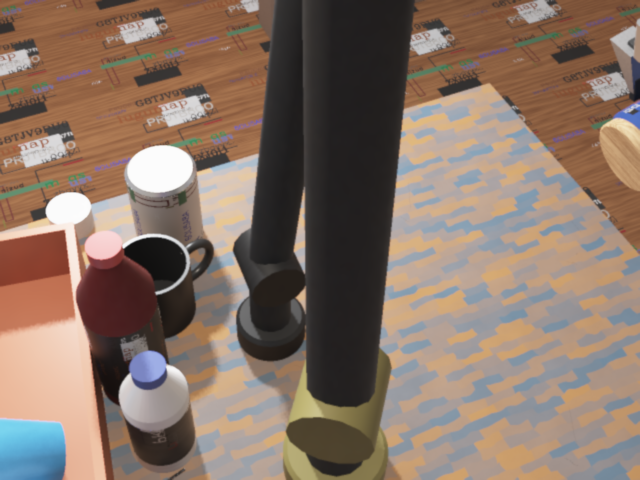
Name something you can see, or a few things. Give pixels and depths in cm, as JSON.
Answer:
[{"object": "cap", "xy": [72, 211], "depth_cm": 100.2}]

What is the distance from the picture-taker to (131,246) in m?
0.92

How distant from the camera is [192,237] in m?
0.98

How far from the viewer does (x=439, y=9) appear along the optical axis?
7.681 feet

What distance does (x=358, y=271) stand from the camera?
57.6 centimetres

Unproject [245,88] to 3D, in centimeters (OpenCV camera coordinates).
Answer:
(-17.5, -35.7, 212.4)

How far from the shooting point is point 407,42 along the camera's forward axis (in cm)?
45.7

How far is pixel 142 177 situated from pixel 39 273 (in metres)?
0.16

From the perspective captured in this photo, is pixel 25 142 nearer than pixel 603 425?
No

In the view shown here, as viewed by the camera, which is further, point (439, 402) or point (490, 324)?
point (490, 324)

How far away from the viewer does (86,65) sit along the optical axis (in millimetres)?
2163

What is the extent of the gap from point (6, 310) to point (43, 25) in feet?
4.89

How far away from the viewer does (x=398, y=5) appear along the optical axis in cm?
42.8

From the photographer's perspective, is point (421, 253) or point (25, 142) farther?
point (25, 142)

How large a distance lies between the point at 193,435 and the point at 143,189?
0.831ft

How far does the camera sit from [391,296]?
3.191ft

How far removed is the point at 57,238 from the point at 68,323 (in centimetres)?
8.9

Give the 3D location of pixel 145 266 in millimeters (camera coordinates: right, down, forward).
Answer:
(-184, 28, 950)
